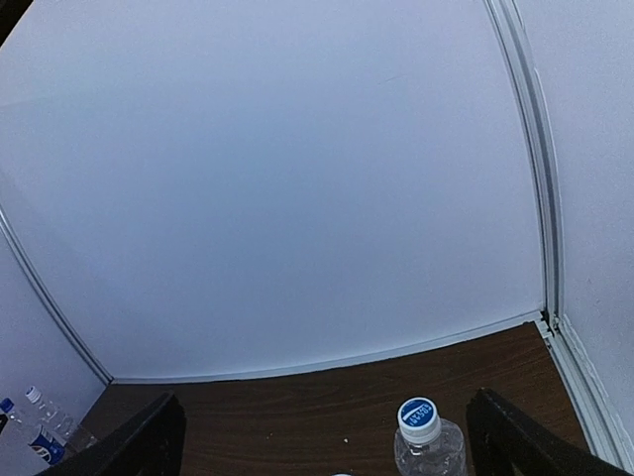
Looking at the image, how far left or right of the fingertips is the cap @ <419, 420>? 6.8 cm to the right
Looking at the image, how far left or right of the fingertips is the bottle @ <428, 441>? 7.8 cm to the right
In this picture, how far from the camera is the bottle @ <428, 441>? 21.1 cm
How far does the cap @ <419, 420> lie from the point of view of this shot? 21.0 cm
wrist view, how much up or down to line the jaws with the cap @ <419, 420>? 11.9 cm down
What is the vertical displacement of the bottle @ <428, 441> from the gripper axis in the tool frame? 13.9 cm down
